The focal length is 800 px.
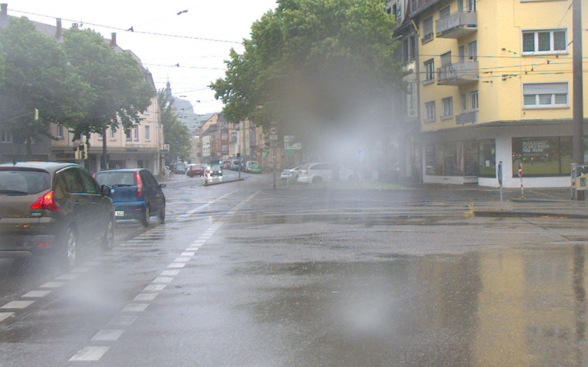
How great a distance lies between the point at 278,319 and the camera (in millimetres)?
8168

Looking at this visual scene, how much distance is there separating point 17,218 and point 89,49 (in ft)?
230

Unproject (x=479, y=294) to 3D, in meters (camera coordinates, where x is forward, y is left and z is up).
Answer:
(9.77, -2.27, -1.30)

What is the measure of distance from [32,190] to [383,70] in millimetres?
42073

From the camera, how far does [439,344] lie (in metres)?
7.09

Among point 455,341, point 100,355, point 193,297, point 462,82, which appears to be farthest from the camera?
point 462,82

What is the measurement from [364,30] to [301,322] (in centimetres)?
4107

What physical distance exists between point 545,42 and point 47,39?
150ft

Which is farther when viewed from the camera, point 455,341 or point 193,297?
point 193,297

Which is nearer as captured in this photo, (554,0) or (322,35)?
(554,0)

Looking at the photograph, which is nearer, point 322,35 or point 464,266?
point 464,266

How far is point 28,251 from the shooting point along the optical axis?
10.9m

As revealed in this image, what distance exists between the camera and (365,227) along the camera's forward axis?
19.6 metres

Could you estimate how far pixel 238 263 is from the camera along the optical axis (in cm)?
1304

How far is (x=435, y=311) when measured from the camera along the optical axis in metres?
8.67

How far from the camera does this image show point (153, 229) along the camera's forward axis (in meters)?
20.1

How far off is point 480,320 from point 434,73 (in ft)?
154

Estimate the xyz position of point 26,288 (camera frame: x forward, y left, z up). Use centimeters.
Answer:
(1047, 350, -131)

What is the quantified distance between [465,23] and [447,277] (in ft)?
120

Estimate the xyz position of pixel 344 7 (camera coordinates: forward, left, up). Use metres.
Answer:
(48.24, -3.07, 10.18)

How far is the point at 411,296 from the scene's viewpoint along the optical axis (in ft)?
31.5

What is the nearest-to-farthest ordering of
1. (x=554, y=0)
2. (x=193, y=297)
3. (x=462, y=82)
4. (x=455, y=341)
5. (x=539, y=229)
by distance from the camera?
(x=455, y=341)
(x=193, y=297)
(x=539, y=229)
(x=554, y=0)
(x=462, y=82)

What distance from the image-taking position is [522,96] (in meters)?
42.9
